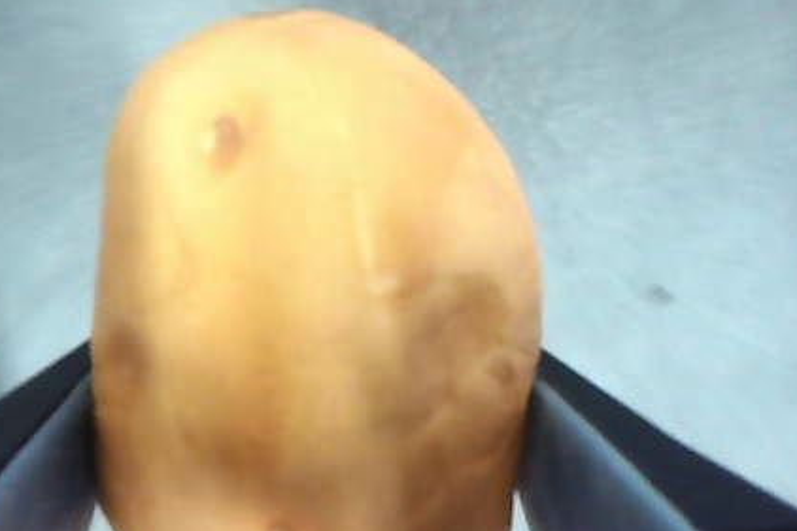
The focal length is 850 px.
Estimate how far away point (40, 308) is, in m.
0.257
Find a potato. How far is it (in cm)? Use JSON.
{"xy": [314, 327], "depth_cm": 8.8}
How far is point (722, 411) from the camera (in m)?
0.241
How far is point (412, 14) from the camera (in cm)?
24.5
